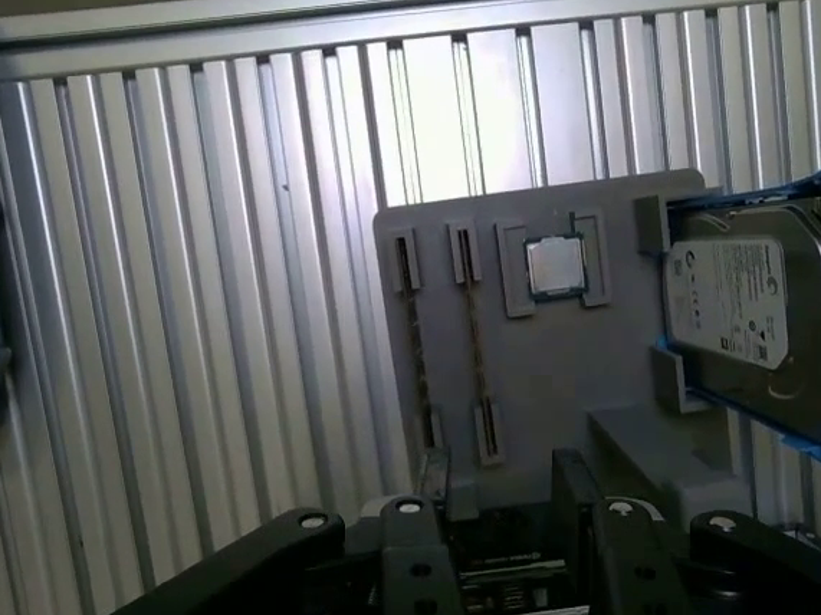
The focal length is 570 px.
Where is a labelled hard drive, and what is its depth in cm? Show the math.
Position in the image: (774, 326)
Opposite edges: (771, 199), (778, 427)
Span in the image = sqrt((778 - 771)**2 + (427 - 199)**2) = 228 px
Actual span ~ 10.2 cm
Distance = focal length * actual span / span in the image = 570 * 10.2 / 228 = 25.5 cm
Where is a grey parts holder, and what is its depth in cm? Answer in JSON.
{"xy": [564, 358], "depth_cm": 35.1}
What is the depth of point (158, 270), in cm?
34.5
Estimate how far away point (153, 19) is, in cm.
32.7
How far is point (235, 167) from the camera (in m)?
0.341
